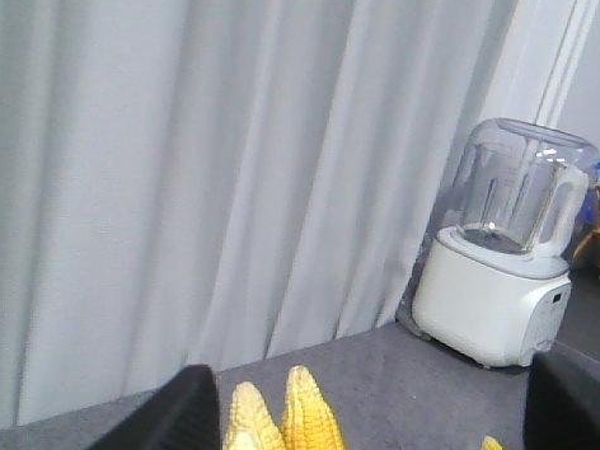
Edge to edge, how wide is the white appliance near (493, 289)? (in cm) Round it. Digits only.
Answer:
19
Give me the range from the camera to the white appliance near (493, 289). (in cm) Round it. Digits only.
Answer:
92
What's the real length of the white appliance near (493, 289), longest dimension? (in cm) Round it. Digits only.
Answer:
37
